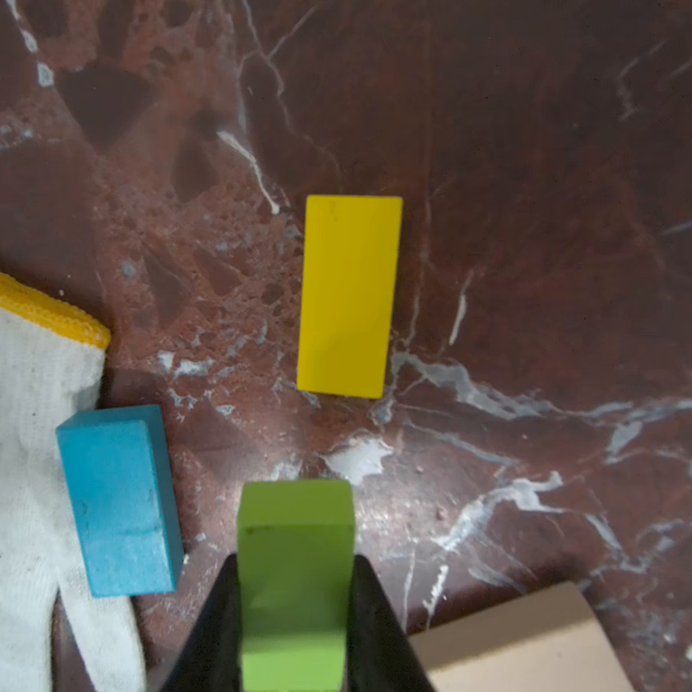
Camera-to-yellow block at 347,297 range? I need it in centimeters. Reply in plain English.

Roughly 10.4 centimeters.

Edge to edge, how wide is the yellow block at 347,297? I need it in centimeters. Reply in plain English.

Around 2.4 centimeters, I'd say.

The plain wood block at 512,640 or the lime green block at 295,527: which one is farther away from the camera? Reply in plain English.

The plain wood block is farther.

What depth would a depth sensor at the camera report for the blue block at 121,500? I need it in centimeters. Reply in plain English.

About 12.8 centimeters.

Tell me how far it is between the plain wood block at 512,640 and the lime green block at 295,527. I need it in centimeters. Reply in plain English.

Close to 9.1 centimeters.

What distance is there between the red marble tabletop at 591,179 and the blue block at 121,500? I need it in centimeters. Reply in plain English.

The distance is about 16.2 centimeters.

